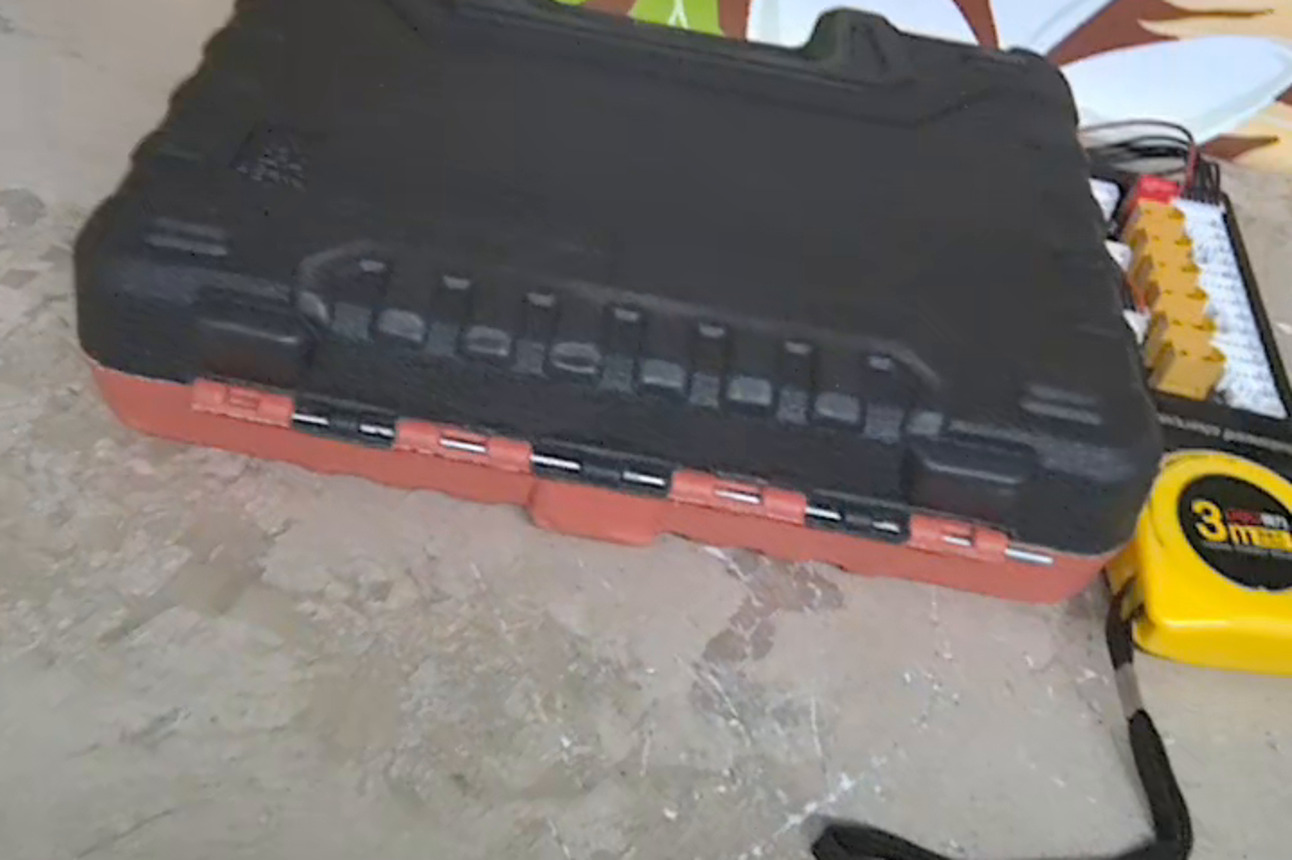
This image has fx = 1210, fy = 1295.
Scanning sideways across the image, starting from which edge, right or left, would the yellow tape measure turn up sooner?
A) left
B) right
B
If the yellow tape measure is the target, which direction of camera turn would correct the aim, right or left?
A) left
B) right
B
